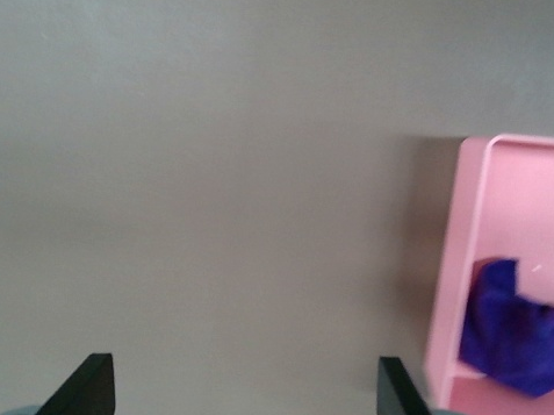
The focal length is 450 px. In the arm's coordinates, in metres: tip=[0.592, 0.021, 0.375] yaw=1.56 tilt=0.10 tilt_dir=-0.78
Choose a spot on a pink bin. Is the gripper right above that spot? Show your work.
Pink bin: at (446, 272)
Spot straight below the gripper: (290, 193)
Error right in the picture ≈ 0.180 m
Error up in the picture ≈ -0.089 m
Picture right, in the arm's axes = (cos(yaw), sin(yaw)) = (cos(1.56), sin(1.56)) = (0.011, 1.000)
Picture up, in the arm's axes = (-sin(yaw), cos(yaw)) = (-1.000, 0.011)
Move = error right × picture right + error up × picture up = 0.180 × (0.011, 1.000) + (-0.089) × (-1.000, 0.011) = (0.091, 0.179) m
Target = tip + move = (0.592, 0.021) + (0.091, 0.179) = (0.683, 0.200) m
Length of the move = √(0.091² + 0.179²) = 0.201 m
Lined up (within 0.02 m)? 0.201 ≥ 0.02, so no
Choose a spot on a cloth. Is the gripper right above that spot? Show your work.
Cloth: at (522, 329)
Spot straight below the gripper: (290, 193)
Error right in the picture ≈ 0.258 m
Error up in the picture ≈ -0.145 m
Picture right, in the arm's axes = (cos(yaw), sin(yaw)) = (cos(1.56), sin(1.56)) = (0.011, 1.000)
Picture up, in the arm's axes = (-sin(yaw), cos(yaw)) = (-1.000, 0.011)
Move = error right × picture right + error up × picture up = 0.258 × (0.011, 1.000) + (-0.145) × (-1.000, 0.011) = (0.148, 0.256) m
Target = tip + move = (0.592, 0.021) + (0.148, 0.256) = (0.740, 0.277) m
Length of the move = √(0.148² + 0.256²) = 0.296 m
Lined up (within 0.02 m)? 0.296 ≥ 0.02, so no
